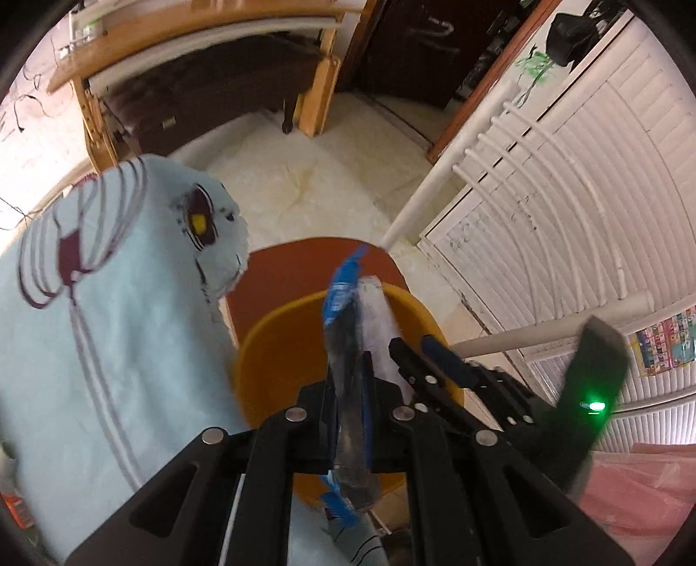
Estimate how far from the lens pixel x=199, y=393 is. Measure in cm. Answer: 11.2
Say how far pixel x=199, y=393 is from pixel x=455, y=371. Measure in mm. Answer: 169
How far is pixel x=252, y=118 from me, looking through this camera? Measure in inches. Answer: 44.9
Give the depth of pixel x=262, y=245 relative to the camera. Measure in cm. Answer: 94.1
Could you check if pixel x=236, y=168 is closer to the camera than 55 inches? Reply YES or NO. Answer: YES
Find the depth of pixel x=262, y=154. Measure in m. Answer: 1.081
